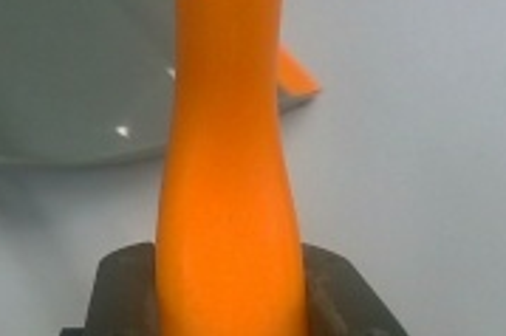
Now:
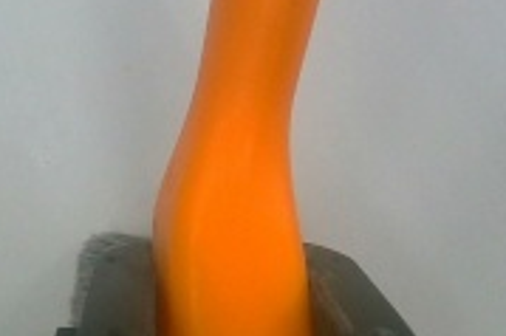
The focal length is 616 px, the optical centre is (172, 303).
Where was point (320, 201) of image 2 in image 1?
out of view
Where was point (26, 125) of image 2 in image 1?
out of view
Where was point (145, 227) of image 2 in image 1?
out of view
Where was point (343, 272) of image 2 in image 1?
on the gripper
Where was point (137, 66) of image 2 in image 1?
out of view
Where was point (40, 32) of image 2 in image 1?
out of view
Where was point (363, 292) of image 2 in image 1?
on the gripper
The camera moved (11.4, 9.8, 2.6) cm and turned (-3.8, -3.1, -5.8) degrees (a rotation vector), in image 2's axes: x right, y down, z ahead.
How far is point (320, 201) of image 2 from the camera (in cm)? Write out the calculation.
Match in image 1: out of view, so can't triangulate
Estimated depth ~ 15.6 cm
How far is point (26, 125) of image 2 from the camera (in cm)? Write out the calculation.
Match in image 1: out of view, so can't triangulate
Estimated depth ~ 16.5 cm
